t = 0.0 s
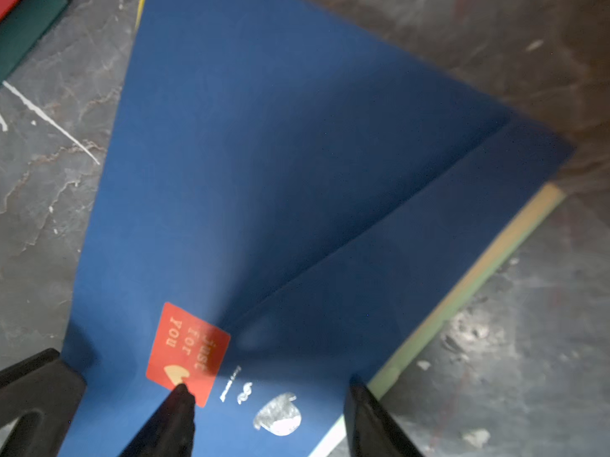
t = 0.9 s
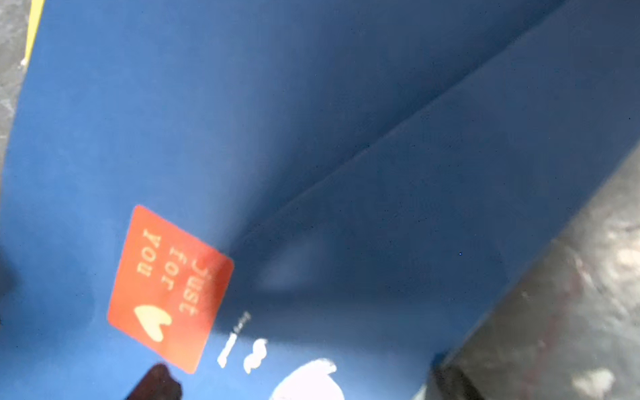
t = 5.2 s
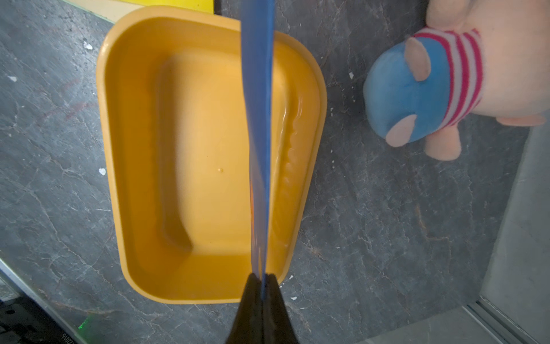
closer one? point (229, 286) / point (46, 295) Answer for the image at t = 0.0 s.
Point (229, 286) sits closer.
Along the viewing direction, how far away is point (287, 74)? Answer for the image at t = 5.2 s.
Looks like 7.4 inches.
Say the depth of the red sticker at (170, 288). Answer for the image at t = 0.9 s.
Maybe 4.6 inches.
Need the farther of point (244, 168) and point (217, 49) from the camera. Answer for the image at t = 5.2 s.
Point (244, 168).
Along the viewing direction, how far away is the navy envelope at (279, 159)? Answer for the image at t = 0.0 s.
3.3 inches or so.
